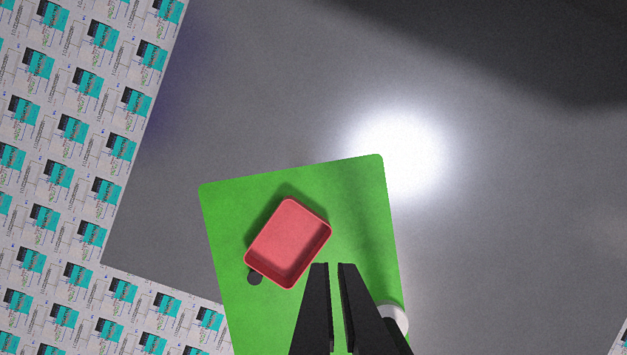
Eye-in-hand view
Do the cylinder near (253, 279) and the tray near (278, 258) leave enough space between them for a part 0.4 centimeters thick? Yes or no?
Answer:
Yes.
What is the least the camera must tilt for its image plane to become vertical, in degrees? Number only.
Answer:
84
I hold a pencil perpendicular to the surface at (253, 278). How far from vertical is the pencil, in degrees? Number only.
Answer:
0
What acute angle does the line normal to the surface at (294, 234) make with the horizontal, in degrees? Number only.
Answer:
90
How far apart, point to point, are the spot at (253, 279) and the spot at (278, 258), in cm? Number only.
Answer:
5.9
